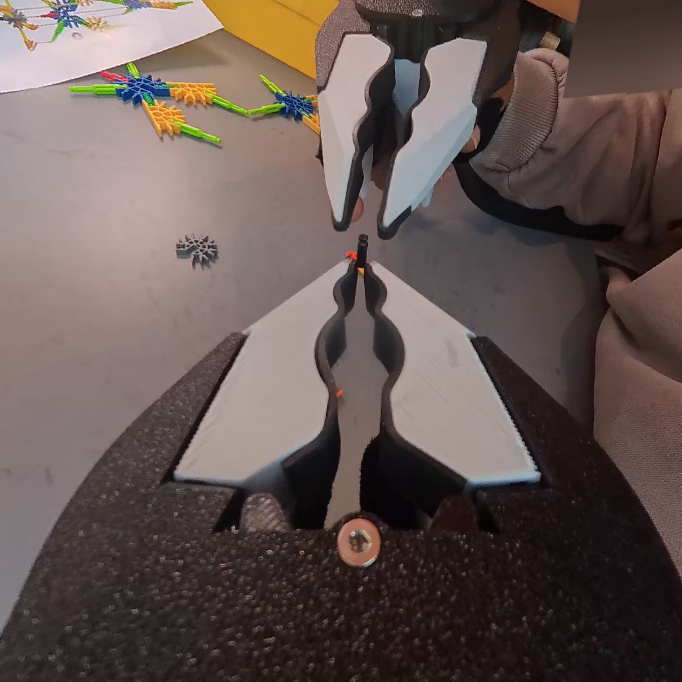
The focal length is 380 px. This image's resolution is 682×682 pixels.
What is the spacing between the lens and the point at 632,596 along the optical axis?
0.051 metres

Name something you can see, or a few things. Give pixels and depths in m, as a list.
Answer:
- dark grey snowflake-shaped connector (197, 250): 0.226 m
- dull grey bench (64, 341): 0.188 m
- thin black rod (361, 246): 0.137 m

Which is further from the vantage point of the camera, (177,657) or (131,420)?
(131,420)

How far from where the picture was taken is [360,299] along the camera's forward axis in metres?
0.245

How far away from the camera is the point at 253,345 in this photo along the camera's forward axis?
96mm

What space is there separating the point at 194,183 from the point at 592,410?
12.21 inches

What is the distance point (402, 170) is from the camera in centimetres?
13.3

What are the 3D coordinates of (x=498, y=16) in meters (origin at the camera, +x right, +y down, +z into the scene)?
(0.072, -0.149, 0.152)

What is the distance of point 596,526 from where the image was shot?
0.058 metres

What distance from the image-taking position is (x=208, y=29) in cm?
32.0

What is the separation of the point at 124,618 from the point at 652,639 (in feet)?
0.210

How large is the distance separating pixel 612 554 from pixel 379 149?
19.8 centimetres

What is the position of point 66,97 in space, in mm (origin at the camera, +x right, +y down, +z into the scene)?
(-196, -177, 267)

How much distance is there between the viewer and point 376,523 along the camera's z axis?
0.570ft

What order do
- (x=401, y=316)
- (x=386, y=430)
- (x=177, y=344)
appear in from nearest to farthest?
(x=386, y=430) → (x=401, y=316) → (x=177, y=344)

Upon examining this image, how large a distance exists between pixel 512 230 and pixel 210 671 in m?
0.354

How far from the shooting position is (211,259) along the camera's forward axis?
23.1 centimetres

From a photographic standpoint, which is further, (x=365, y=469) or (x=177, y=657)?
(x=365, y=469)
